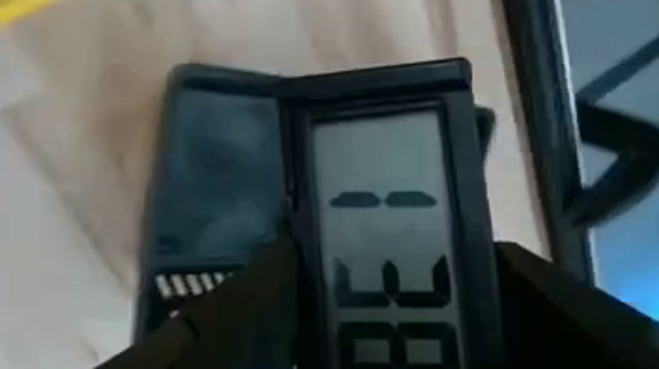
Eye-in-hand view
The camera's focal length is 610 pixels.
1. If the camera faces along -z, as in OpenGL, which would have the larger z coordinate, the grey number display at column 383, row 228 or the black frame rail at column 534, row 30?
the grey number display
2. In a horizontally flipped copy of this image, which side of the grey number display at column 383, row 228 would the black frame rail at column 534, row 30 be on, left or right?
left
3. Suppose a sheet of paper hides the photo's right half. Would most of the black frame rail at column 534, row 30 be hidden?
yes
